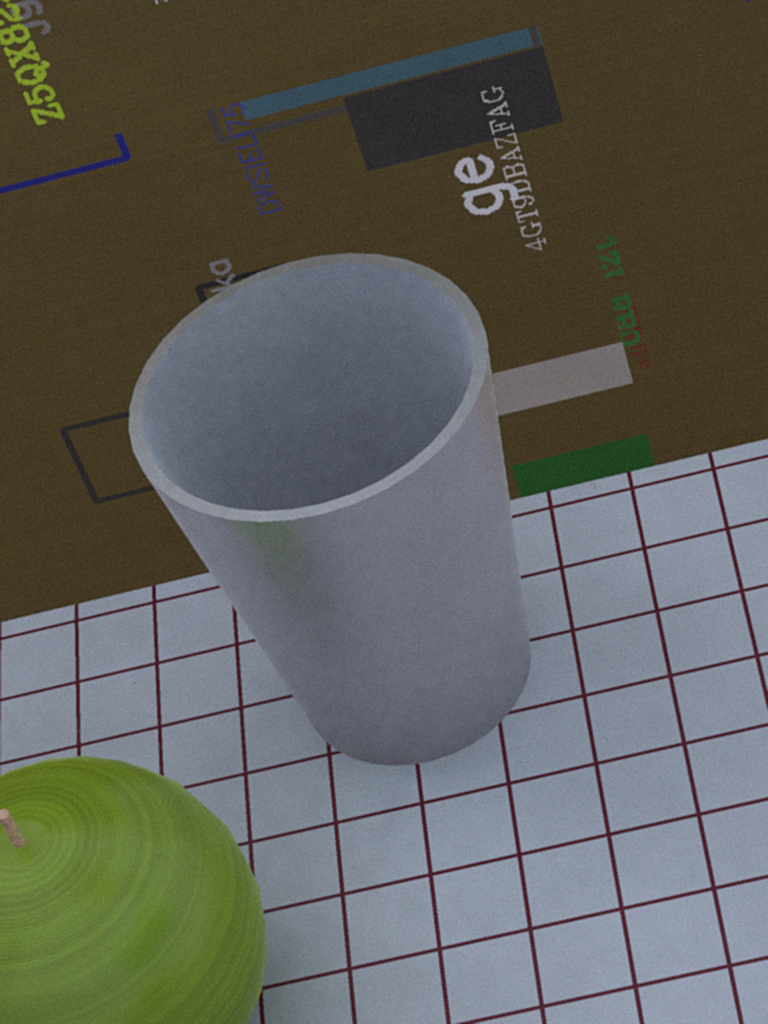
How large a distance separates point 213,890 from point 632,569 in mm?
155

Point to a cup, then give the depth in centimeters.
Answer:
(381,562), 62.3 centimeters

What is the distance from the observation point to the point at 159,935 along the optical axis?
0.593 meters

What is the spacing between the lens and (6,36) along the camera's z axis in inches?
40.57

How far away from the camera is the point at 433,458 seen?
0.610 metres

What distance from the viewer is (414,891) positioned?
661mm

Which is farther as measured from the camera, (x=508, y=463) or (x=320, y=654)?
(x=508, y=463)

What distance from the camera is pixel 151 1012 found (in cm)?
59.2

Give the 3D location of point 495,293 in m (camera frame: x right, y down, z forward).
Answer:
(0.043, -0.085, 1.136)

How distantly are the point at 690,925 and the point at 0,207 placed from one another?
0.534m

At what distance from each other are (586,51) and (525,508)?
14.41 inches

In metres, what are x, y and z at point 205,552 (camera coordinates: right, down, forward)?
(-0.039, 0.009, 0.637)

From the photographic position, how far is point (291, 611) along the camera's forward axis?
0.638m

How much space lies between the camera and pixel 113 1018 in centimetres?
59.0

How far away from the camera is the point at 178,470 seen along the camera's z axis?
65.3 centimetres

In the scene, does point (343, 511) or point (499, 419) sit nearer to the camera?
point (343, 511)

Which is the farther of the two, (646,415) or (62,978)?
(646,415)

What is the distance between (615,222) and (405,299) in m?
0.470
